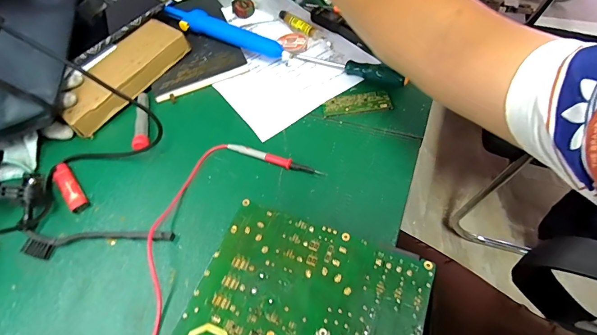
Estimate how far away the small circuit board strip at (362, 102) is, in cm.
48.1
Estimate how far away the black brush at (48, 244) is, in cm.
39.3
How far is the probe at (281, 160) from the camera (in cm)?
43.9
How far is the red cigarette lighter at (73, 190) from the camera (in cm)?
44.1
